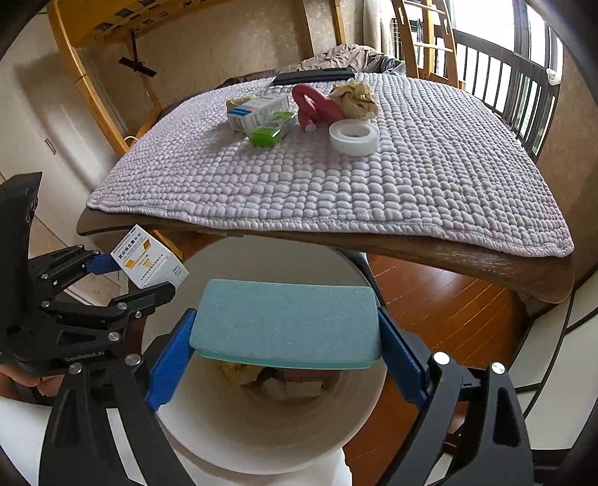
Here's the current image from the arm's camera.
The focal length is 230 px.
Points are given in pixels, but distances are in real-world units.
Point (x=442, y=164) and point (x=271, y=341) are 20.8 centimeters apart.
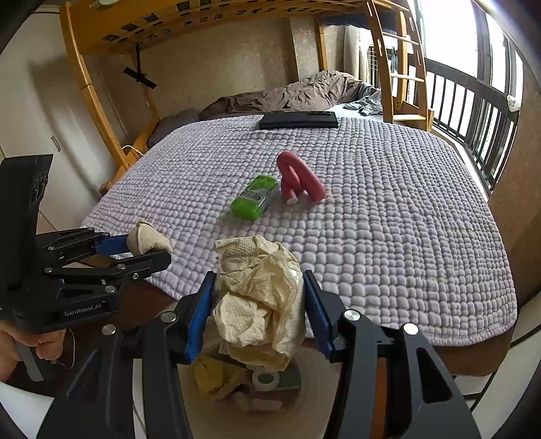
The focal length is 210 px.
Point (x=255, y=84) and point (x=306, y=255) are 252.3 centimeters apart.
